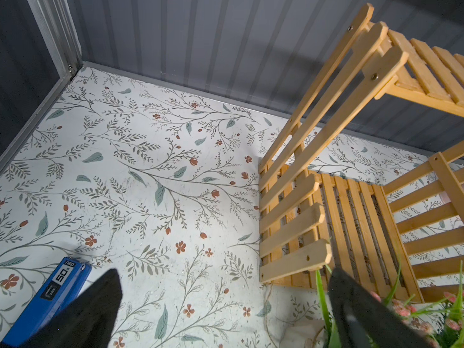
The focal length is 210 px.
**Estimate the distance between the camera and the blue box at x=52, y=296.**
Roughly 0.233 m from the viewpoint.

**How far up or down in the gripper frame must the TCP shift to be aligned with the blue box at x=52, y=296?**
Estimate: 0.145 m down.

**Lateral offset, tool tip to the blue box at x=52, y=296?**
Estimate: 0.188 m left.

